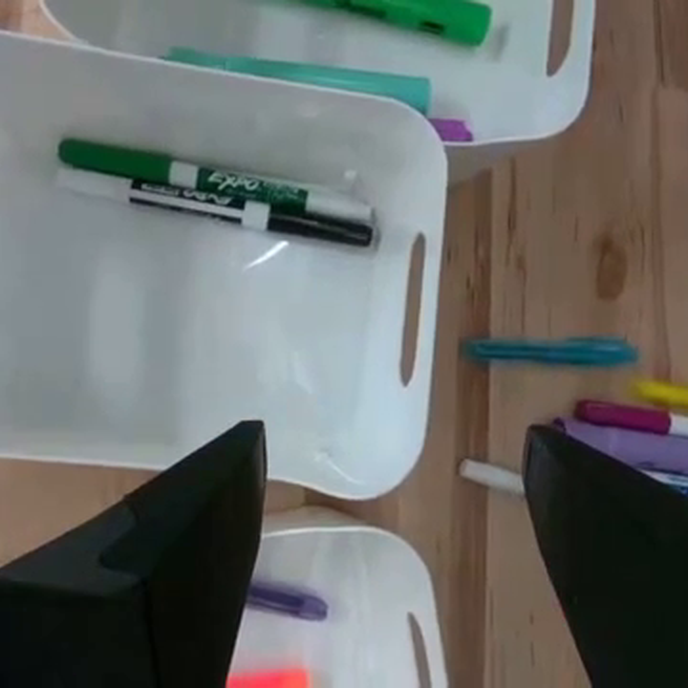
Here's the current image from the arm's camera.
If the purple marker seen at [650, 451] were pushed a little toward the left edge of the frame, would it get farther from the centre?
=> no
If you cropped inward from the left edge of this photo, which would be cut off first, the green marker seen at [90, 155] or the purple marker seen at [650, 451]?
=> the green marker
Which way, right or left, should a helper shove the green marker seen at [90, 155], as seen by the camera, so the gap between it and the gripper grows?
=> left
